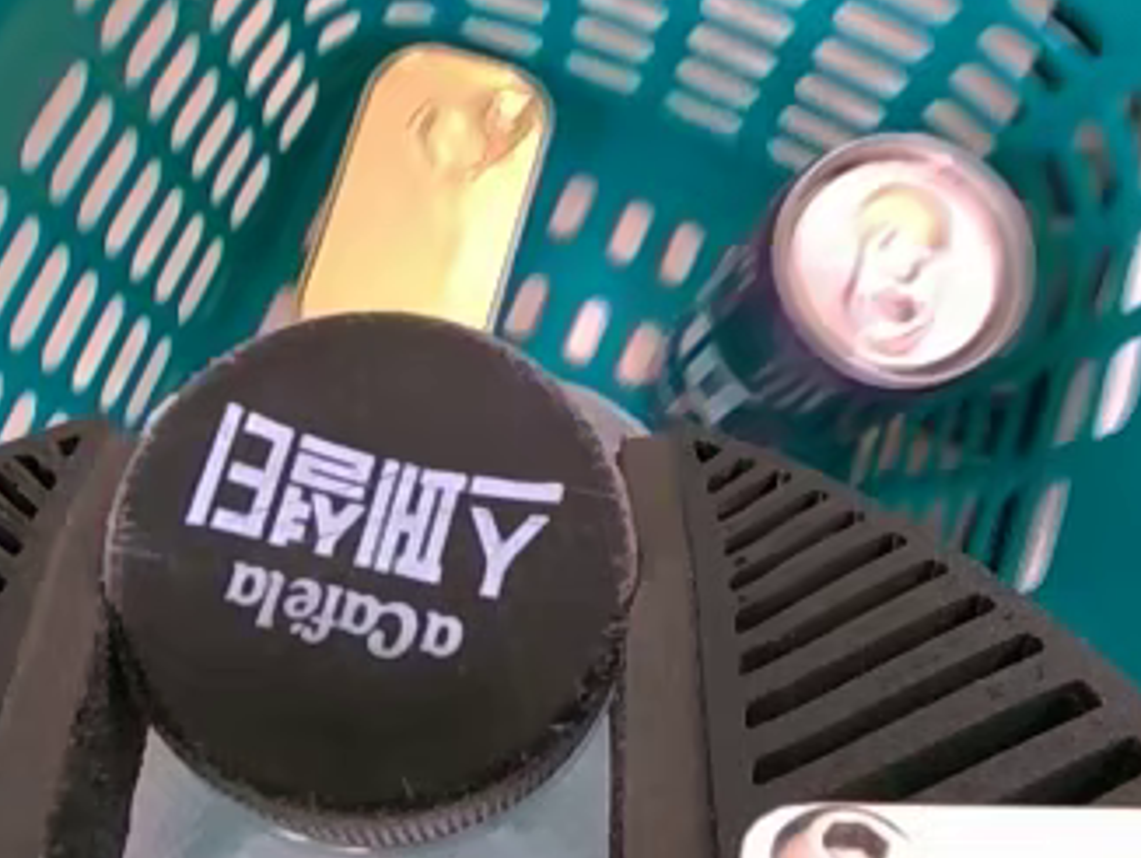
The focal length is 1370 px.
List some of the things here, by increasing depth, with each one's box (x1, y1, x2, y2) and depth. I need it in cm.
- aluminum beverage can: [668, 133, 1036, 424], 29.0 cm
- gold rectangular tin: [298, 46, 550, 329], 39.4 cm

